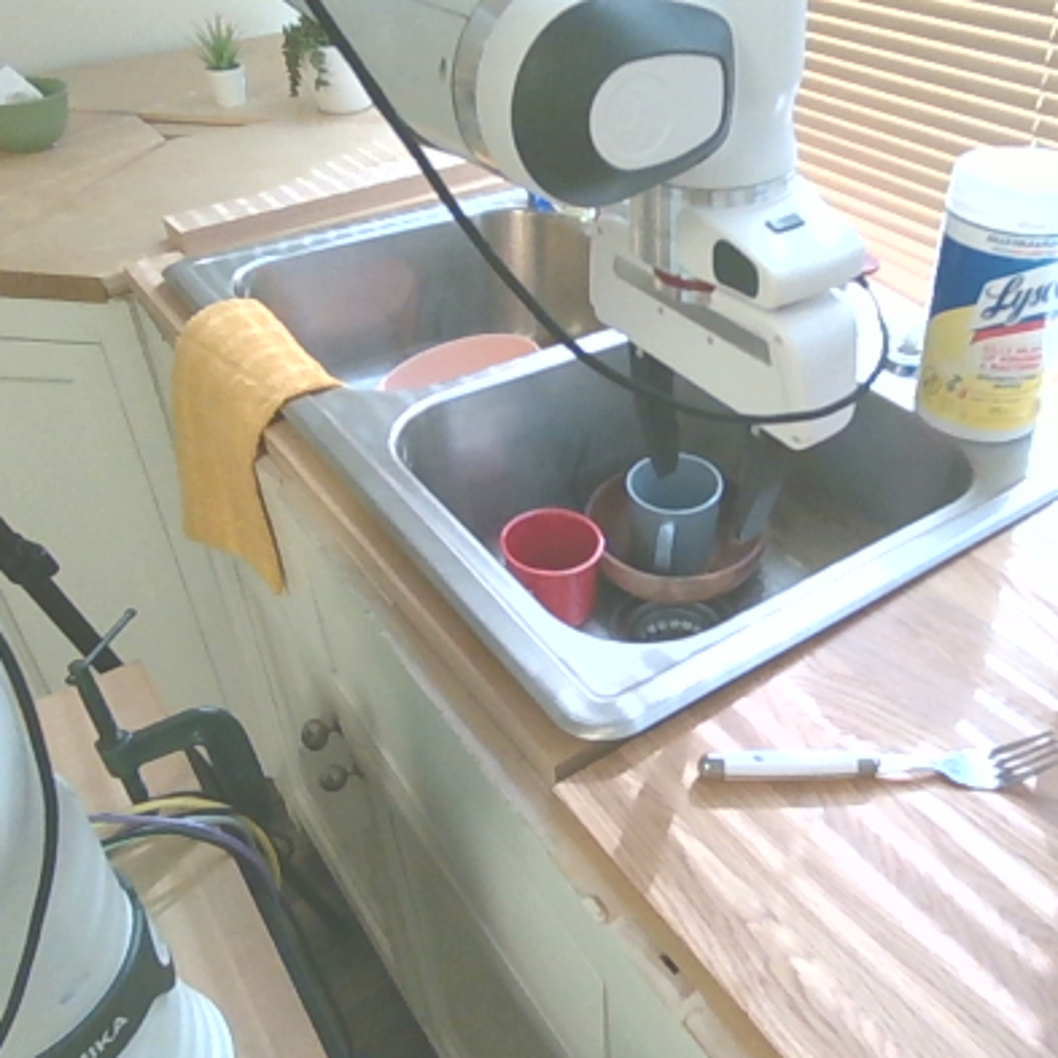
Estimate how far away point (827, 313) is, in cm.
51.7
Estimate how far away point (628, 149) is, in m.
0.438
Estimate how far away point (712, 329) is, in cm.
57.1
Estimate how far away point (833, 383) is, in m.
0.529
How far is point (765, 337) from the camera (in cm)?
53.9
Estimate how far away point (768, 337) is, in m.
0.537
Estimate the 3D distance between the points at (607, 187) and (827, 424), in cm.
17.1
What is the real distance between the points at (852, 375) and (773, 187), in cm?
10.0
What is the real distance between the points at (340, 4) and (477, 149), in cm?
8.6
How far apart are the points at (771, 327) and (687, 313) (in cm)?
8.1
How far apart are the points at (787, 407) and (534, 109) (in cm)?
19.9
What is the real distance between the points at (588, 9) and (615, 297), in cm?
23.7
